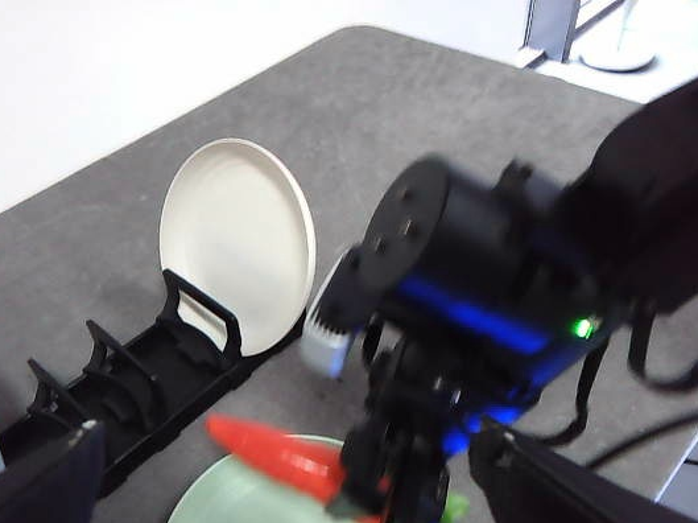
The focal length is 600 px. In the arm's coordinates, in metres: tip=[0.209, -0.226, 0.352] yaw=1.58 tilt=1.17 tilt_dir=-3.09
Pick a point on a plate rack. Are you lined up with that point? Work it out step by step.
Plate rack: pixel (136, 398)
Where the gripper would land if lowered vertically: below the picture
Offset right in the picture ~ -0.169 m
Offset up in the picture ~ 0.261 m
Picture right, in the arm's axes = (cos(yaw), sin(yaw)) = (cos(1.58), sin(1.58)) = (-0.009, 1.000)
Picture up, in the arm's axes = (-sin(yaw), cos(yaw)) = (-1.000, -0.009)
Move = offset right * picture right + offset up * picture up = -0.169 * (-0.009, 1.000) + 0.261 * (-1.000, -0.009) = (-0.259, -0.171) m
New position = tip + move = (0.209, -0.226) + (-0.259, -0.171) = (-0.050, -0.397) m
Distance to move = sqrt((-0.259)**2 + (-0.171)**2) = 0.310 m
Lined up (within 0.02 m)? 0.310 >= 0.02, so no
